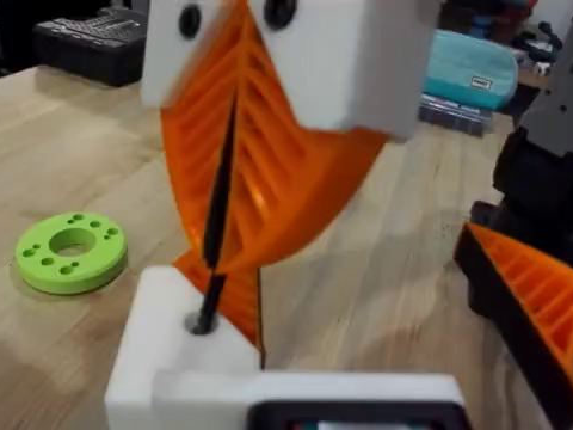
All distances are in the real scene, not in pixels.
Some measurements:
The segment joining the spot at x=431, y=317 and the spot at x=151, y=318 has a length of 341 millimeters.
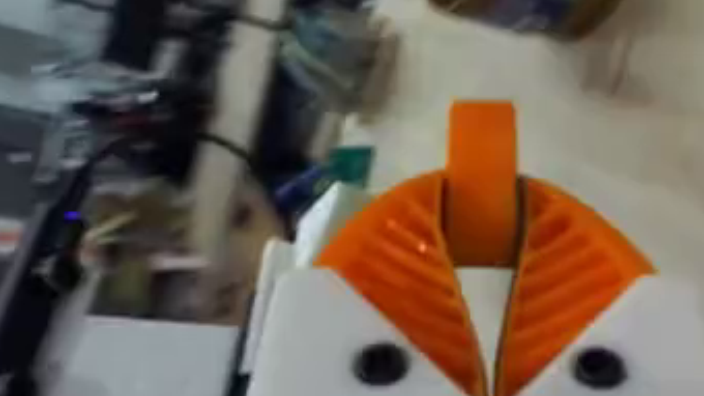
The segment joining the spot at x=32, y=127 and the spot at x=61, y=32 has a length of 782 millimeters.
